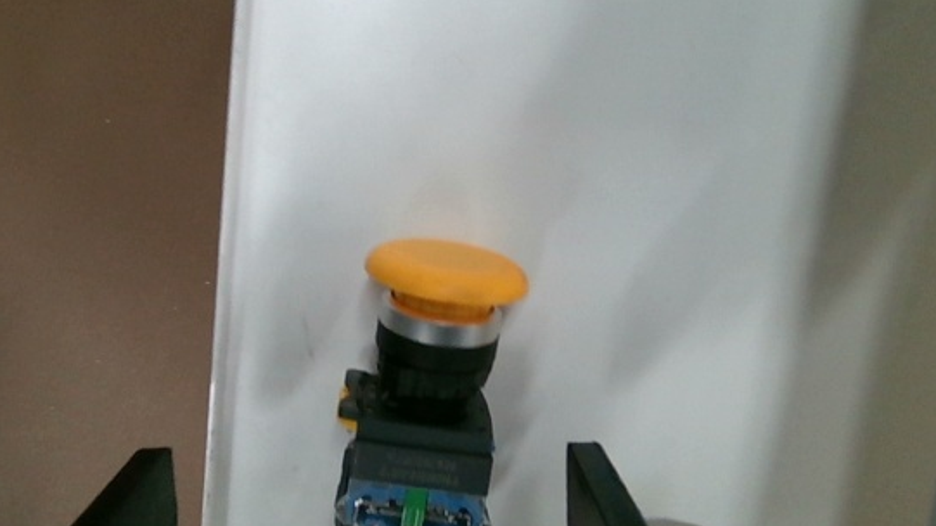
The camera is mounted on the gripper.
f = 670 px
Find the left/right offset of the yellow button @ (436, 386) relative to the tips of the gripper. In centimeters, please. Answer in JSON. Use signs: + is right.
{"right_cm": 1.6}
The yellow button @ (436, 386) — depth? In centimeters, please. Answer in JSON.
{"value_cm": 16.5}
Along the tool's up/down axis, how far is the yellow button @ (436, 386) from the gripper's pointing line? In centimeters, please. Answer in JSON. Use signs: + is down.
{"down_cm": -1.7}
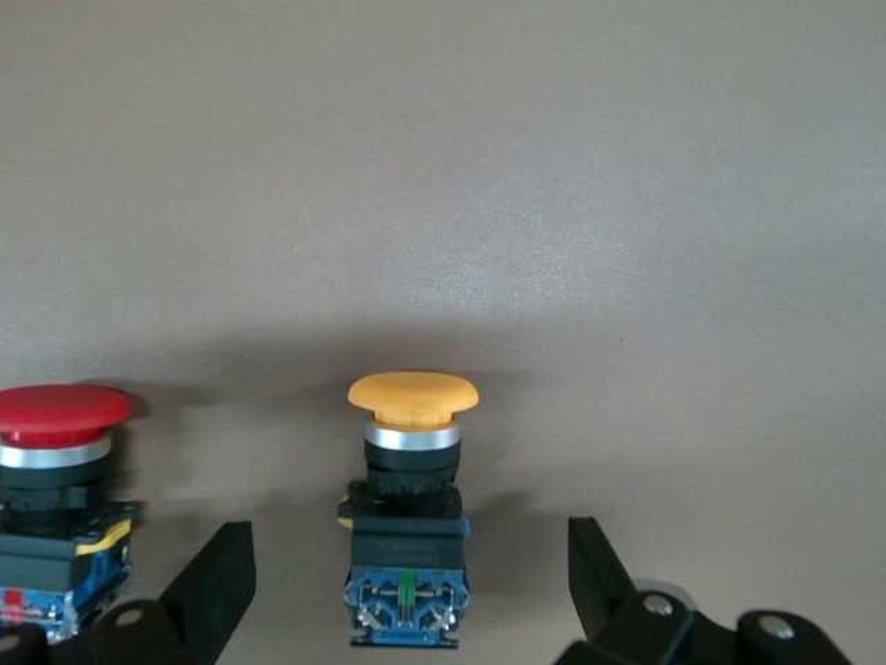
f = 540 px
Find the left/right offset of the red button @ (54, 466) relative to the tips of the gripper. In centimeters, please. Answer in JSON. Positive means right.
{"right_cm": -10.4}
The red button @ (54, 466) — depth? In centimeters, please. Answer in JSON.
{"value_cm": 15.5}
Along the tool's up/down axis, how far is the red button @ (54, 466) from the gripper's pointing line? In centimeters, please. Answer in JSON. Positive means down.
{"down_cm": -2.2}
